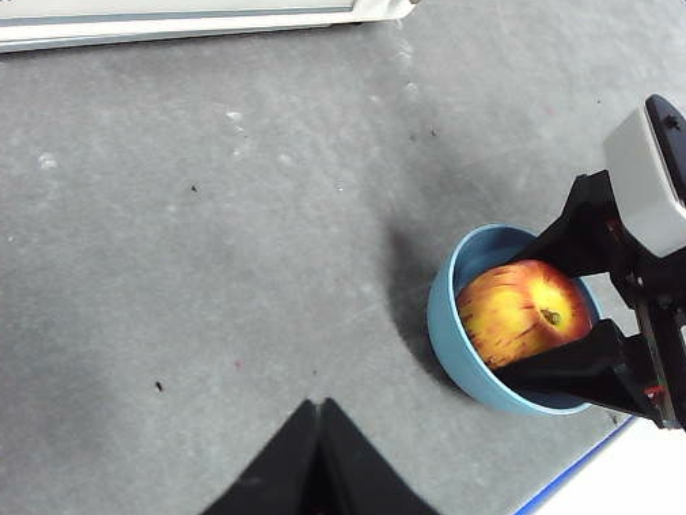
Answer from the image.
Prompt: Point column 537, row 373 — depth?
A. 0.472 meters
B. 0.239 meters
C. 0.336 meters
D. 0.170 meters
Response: C.

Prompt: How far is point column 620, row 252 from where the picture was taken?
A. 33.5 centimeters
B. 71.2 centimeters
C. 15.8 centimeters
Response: A.

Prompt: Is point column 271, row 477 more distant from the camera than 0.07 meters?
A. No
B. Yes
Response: B.

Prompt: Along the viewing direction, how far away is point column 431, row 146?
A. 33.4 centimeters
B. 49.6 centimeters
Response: B.

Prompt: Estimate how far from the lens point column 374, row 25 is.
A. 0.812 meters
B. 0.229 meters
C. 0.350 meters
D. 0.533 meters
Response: D.

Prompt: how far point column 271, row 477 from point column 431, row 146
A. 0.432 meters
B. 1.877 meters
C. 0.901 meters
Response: A.

